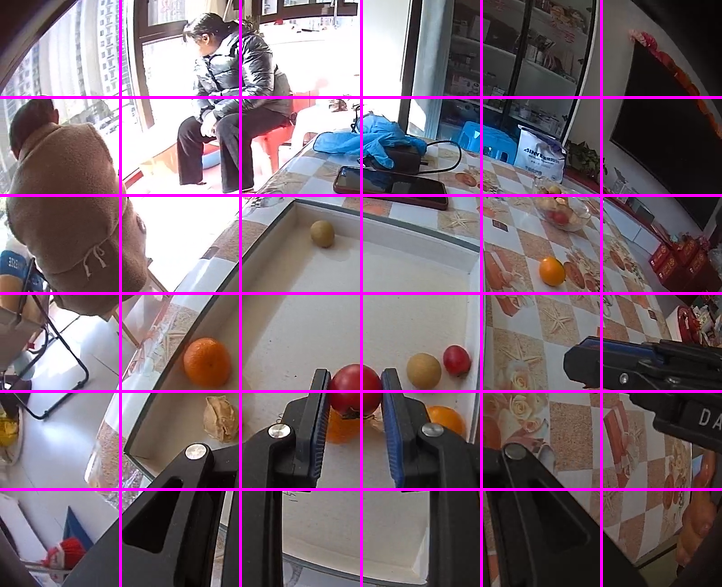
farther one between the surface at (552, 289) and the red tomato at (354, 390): The surface at (552, 289).
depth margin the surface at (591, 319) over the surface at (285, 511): 4.6 inches.
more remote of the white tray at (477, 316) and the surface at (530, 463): The white tray at (477, 316).
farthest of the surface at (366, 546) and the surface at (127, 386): The surface at (127, 386).
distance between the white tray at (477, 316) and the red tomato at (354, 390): 5.8 inches.
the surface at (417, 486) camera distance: 2.6 inches.
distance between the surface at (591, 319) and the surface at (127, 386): 19.8 inches.
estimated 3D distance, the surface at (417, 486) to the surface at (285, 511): 4.9 inches.
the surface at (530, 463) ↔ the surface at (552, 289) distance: 11.9 inches.
